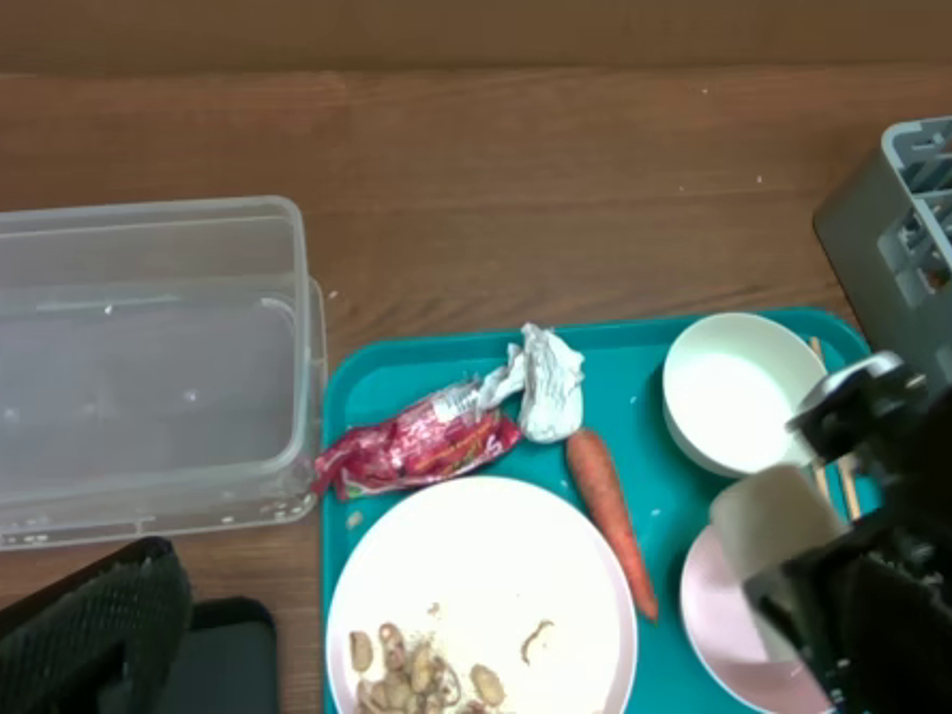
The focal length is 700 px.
Operator: For the next grasp on the red wrapper, shift left or shift right?
A: left
B: right
Robot: A
Operator: With 22 centimetres more along my pointing direction, would I still be short of the carrot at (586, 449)?
A: No
B: Yes
Robot: B
Operator: In this picture, how far from the camera is the red wrapper?
A: 30.2 centimetres
B: 46.3 centimetres
C: 71.0 centimetres
D: 108.9 centimetres
Robot: B
